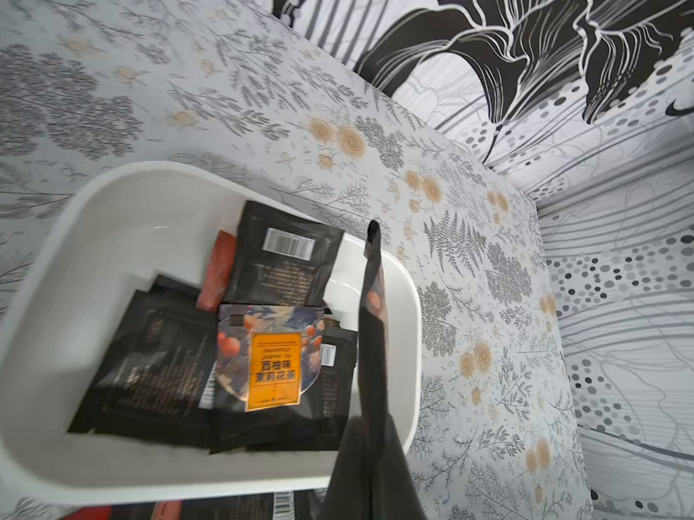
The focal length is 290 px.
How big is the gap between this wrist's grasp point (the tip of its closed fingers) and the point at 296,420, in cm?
14.5

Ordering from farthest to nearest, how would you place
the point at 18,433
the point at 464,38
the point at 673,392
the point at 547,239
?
the point at 547,239
the point at 673,392
the point at 464,38
the point at 18,433

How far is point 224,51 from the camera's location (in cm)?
29.7

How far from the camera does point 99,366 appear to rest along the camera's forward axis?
0.609ft

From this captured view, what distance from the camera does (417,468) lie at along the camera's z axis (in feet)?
0.973

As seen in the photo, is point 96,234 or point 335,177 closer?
point 96,234

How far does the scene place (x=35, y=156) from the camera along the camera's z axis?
0.201 meters

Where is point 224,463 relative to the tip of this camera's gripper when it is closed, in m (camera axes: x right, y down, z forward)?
(-0.079, 0.064, 0.086)

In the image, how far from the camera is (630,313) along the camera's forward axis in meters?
0.527

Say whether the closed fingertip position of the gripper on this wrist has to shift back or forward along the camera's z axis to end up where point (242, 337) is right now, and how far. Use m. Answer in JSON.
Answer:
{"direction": "forward", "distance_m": 0.115}

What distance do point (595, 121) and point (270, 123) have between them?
0.531 metres

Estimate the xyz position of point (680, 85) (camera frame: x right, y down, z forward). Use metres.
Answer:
(0.495, -0.243, 0.405)

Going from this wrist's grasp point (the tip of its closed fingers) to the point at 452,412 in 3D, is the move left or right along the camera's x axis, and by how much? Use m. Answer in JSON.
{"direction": "right", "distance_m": 0.122}

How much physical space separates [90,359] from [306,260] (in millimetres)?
142

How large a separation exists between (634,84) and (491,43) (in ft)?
0.791

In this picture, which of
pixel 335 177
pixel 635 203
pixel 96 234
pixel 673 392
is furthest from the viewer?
pixel 635 203

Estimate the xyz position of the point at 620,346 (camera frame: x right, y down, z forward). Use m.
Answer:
(0.526, 0.155, 0.529)

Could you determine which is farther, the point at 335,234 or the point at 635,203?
the point at 635,203

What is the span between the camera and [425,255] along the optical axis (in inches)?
15.26

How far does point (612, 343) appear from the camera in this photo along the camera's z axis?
1.771 ft

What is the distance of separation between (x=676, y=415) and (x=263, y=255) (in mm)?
707

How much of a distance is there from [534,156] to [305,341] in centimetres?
56.0

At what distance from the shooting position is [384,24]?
1.176 ft

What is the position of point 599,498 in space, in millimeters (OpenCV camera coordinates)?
(471, 416, 514)

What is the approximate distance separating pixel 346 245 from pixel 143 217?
0.143 metres

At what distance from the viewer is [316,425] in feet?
0.748
